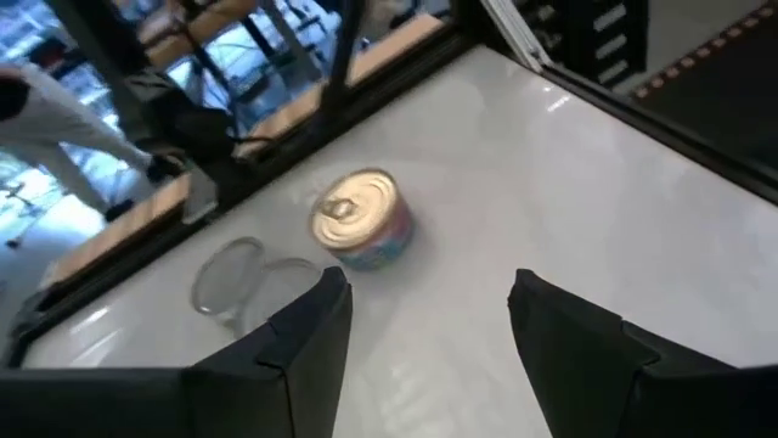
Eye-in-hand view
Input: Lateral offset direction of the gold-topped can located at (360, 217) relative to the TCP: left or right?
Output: left
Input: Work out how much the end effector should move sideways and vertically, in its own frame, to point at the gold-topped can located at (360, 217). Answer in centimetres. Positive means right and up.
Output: [-3.8, -5.2]
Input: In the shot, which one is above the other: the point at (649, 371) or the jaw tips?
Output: the jaw tips
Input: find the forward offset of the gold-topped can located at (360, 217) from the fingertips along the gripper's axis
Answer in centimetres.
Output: 21.3
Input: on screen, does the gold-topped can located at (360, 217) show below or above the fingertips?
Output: above
